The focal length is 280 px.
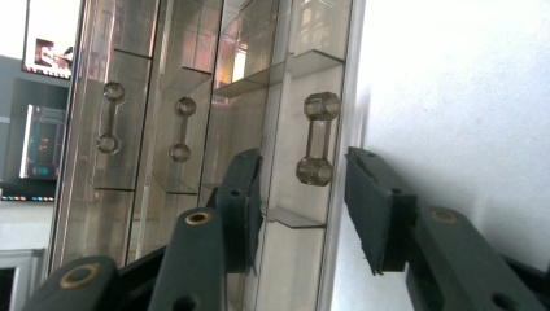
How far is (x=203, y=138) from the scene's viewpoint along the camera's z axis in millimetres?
164

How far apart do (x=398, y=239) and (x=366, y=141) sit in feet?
0.162

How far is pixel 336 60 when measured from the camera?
113 mm

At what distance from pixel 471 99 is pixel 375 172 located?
0.034m

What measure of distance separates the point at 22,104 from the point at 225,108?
1.833 m

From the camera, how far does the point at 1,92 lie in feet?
4.667

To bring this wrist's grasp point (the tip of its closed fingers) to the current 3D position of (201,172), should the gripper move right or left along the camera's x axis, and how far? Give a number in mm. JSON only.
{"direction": "left", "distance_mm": 53}

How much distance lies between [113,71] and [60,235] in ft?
0.272

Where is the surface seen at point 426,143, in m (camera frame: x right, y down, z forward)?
(0.047, -0.004, 0.088)

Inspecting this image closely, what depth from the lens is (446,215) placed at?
0.208ft

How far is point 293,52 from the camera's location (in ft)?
0.533

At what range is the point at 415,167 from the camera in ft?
0.297

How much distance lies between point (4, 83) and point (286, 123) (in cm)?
190.1

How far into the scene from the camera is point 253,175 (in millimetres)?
86

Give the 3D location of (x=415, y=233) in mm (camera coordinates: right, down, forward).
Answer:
(31, 18, 63)

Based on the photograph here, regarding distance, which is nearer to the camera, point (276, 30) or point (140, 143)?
point (140, 143)

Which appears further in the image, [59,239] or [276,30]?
[276,30]

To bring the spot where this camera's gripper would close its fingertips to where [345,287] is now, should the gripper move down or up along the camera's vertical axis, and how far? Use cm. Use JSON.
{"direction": "down", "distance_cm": 4.5}

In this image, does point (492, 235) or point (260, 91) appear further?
point (260, 91)

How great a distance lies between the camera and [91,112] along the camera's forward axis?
0.135 meters

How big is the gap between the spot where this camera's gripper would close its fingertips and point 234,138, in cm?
7.2

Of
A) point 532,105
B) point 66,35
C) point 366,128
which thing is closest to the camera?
point 532,105

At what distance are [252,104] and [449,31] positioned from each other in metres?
0.115

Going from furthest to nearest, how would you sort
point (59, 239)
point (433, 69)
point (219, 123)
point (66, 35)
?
point (66, 35)
point (219, 123)
point (59, 239)
point (433, 69)

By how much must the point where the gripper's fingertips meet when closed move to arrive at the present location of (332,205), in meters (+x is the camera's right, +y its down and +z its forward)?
(0.014, 0.013, 0.003)

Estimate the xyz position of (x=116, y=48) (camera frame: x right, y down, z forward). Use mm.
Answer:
(-80, -54, 141)

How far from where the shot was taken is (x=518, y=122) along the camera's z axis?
6.8 cm
